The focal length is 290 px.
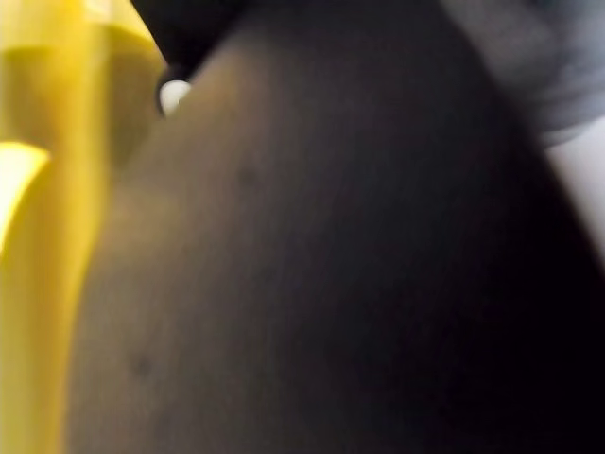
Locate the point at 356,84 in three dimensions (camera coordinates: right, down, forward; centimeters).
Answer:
(0.8, -2.8, 5.3)

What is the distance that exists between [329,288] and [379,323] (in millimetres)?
12

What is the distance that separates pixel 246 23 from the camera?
2.55 inches

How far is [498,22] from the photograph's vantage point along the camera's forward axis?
0.141ft

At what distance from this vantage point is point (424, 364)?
0.142 ft

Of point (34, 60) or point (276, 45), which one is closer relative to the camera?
point (276, 45)

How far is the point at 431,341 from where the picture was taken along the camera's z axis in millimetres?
43

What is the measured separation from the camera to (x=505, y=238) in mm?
44

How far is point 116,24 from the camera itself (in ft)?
0.405

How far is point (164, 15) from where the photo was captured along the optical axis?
0.070 metres

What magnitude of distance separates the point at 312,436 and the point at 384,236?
4.5 centimetres

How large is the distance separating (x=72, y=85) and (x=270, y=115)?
4.46 inches

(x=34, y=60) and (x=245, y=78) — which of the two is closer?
(x=245, y=78)

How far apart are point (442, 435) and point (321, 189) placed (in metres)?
0.071

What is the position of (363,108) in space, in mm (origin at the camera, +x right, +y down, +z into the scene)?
(9, -23, 52)

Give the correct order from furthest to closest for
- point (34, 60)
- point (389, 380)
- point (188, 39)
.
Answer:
1. point (34, 60)
2. point (188, 39)
3. point (389, 380)

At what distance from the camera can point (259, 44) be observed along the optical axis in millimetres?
63

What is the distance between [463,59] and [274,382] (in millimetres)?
61

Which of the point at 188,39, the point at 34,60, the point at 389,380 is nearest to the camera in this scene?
the point at 389,380

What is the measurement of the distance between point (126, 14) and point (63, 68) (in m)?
0.035

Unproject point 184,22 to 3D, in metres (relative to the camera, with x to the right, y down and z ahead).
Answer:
(-0.030, -0.051, 0.069)

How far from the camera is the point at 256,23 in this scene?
6.4 cm
